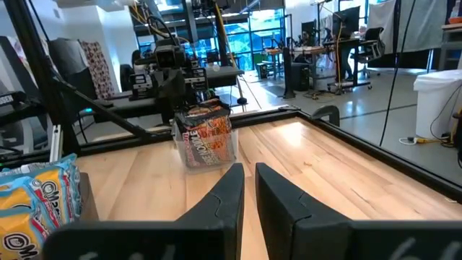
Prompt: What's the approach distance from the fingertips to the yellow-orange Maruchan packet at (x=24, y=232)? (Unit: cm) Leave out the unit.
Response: 9.8

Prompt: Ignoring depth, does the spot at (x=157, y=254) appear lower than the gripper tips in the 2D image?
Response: yes

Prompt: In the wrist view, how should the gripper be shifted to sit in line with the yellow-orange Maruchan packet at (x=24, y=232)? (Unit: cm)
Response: left 22.9 / down 13.3

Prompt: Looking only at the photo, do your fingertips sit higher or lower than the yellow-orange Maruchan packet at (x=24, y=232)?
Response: higher

